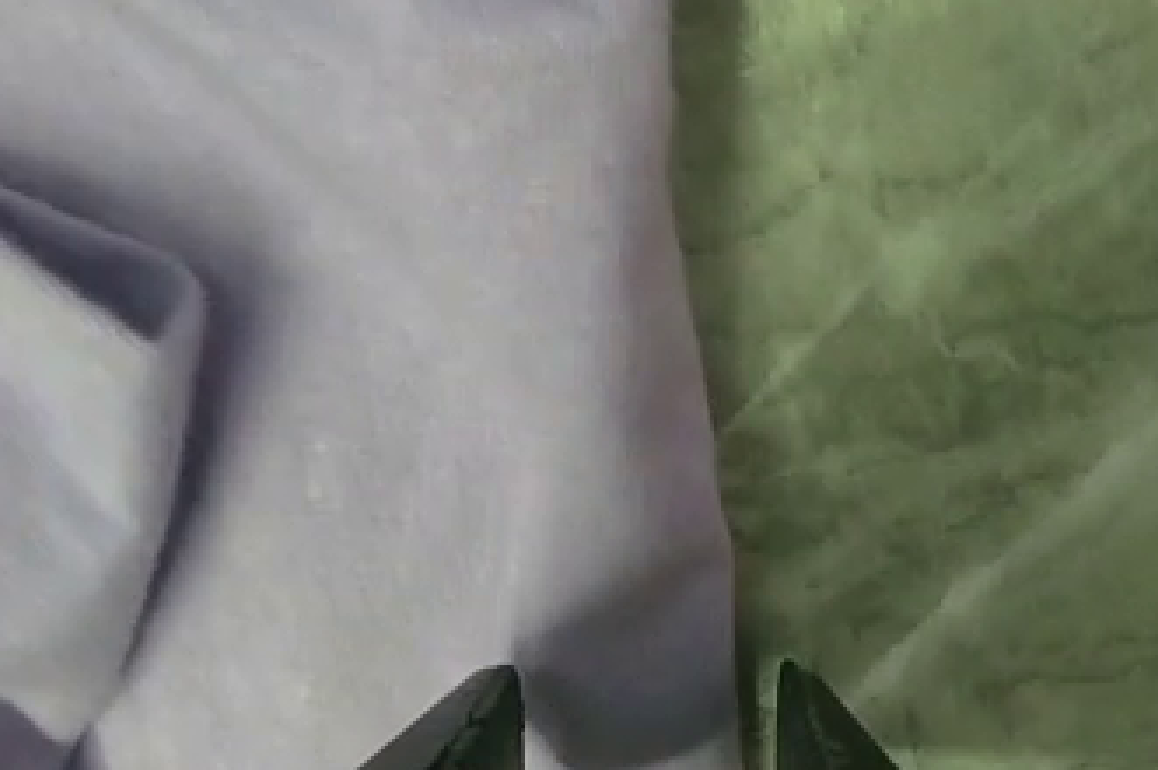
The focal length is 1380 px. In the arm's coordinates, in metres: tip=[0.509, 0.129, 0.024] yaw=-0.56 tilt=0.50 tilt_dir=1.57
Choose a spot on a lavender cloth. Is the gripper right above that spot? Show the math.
Lavender cloth: at (124, 348)
Going straight down, the gripper lands at: (648, 693)
Error right in the image ~ -0.051 m
Error up in the image ~ 0.039 m
Image right, in the arm's axes = (cos(yaw), sin(yaw)) = (cos(-0.56), sin(-0.56)) = (0.847, -0.531)
Image up, in the arm's axes = (-sin(yaw), cos(yaw)) = (0.531, 0.847)
Move = error right * image right + error up * image up = -0.051 * (0.847, -0.531) + 0.039 * (0.531, 0.847) = (-0.022, 0.060) m
Goal = tip + move = (0.509, 0.129) + (-0.022, 0.060) = (0.487, 0.189) m
Distance to move = sqrt((-0.022)**2 + 0.060**2) = 0.064 m
Lined up (within 0.02 m)? 0.064 >= 0.02, so no
